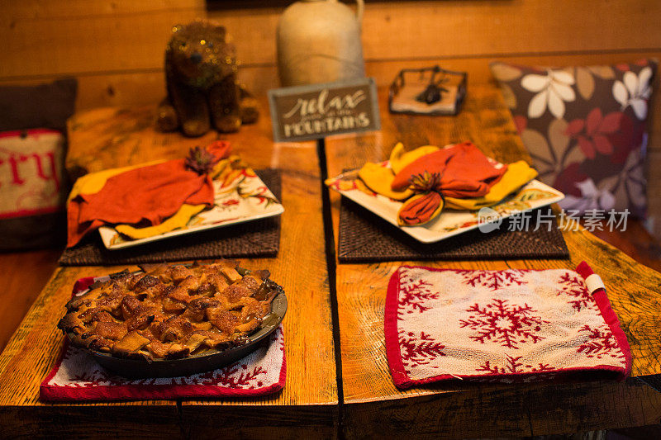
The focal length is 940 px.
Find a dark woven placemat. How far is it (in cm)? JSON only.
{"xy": [464, 245], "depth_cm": 130.4}
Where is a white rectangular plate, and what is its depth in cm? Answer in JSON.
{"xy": [447, 216], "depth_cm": 134.4}
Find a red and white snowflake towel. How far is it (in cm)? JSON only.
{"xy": [206, 384], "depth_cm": 103.9}
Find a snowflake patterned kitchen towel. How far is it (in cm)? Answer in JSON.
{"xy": [501, 326], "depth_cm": 112.0}
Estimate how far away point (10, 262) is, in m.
1.78
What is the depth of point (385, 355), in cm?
109.2
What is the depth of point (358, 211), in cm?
140.9
